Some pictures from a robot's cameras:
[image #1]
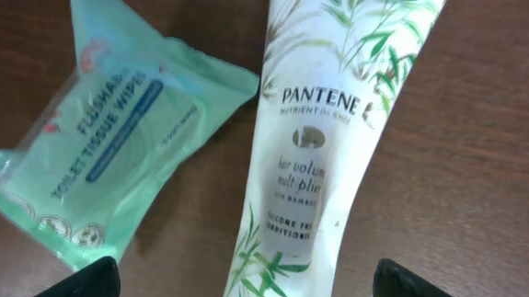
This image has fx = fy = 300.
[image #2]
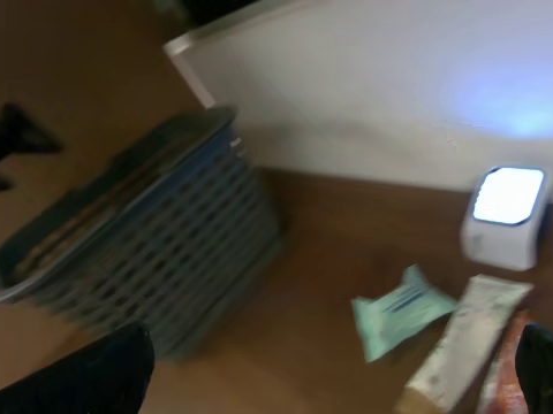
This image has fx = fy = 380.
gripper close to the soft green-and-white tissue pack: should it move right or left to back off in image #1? right
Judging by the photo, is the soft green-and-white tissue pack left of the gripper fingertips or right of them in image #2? right
